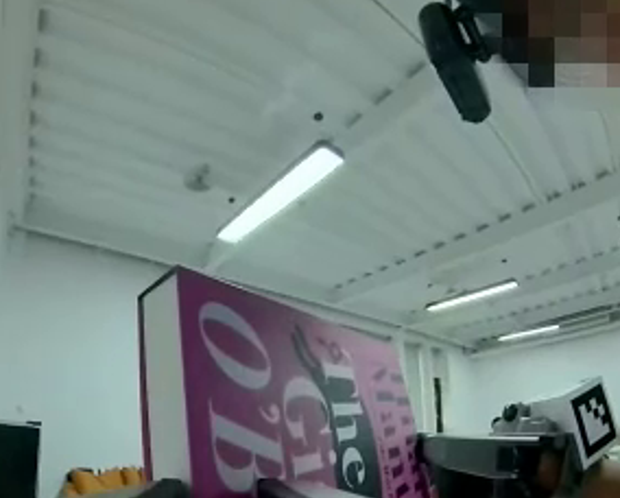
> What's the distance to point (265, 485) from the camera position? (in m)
Approx. 0.09 m.
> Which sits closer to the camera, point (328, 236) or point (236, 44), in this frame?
Point (236, 44).
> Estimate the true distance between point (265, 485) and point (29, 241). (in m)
Approx. 3.02 m.
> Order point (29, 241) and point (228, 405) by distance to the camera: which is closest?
Point (228, 405).
